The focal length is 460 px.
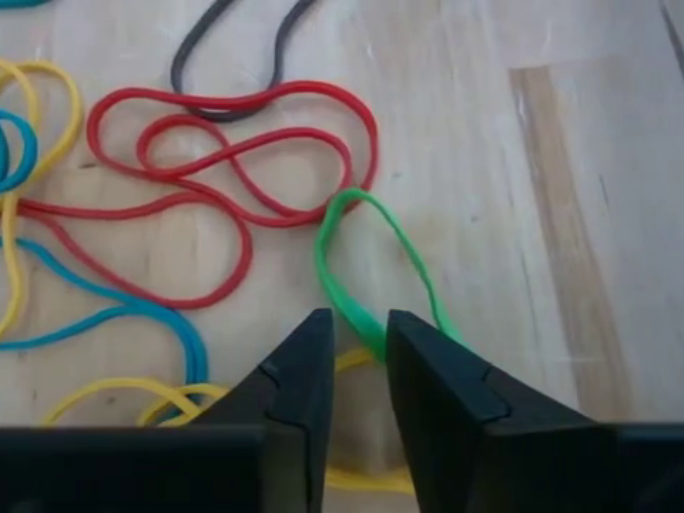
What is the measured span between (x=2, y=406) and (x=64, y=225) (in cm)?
4.8

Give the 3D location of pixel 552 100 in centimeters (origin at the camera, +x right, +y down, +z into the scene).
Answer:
(5.5, -4.1, 12.4)

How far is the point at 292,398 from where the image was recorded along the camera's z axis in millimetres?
65

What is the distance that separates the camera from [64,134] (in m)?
0.126

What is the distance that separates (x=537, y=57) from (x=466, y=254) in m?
0.059

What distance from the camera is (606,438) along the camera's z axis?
4.0cm

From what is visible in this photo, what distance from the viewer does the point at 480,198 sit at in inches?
4.68

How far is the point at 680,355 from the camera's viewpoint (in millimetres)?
108

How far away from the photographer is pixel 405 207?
11.9cm

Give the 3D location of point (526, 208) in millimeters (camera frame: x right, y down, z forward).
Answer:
(46, -12, 118)

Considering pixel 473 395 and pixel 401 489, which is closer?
pixel 473 395

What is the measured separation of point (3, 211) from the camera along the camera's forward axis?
0.386 feet

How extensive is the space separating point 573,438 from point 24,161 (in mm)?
131

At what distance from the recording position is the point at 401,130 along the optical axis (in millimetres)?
124

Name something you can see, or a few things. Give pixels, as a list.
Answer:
- green band (369, 264)

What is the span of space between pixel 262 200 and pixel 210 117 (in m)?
0.029

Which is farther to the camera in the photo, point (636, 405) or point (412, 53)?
point (412, 53)

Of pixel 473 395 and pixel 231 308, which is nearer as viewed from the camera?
pixel 473 395
